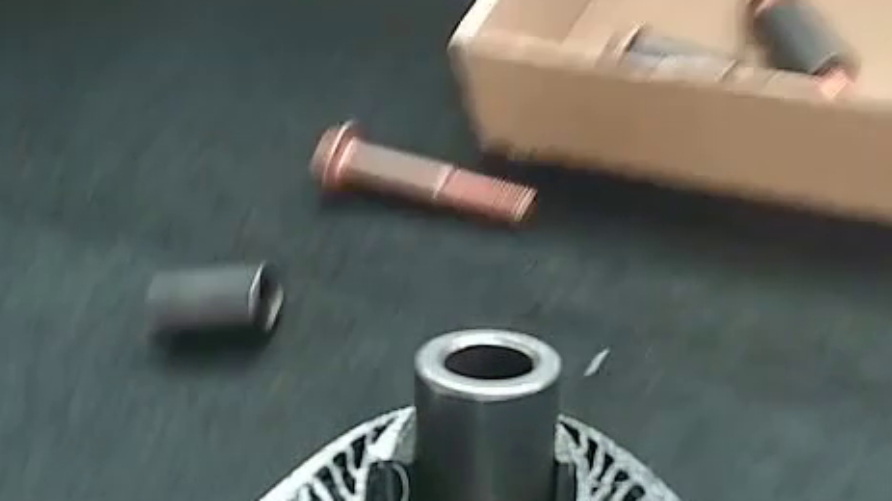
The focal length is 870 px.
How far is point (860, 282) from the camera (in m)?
0.246
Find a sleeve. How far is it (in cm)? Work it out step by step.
Position in the image: (484, 490)
Endpoints: (413, 473), (555, 478)
Size in pixels = sqrt((555 - 413)^2 + (478 - 473)^2) = 142 px
Actual size ≈ 2.0 cm
Distance from the camera = focal length * actual size / size in pixels = 870 * 2.0 / 142 = 12.3 cm
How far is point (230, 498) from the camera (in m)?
0.237
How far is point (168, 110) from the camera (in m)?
0.367
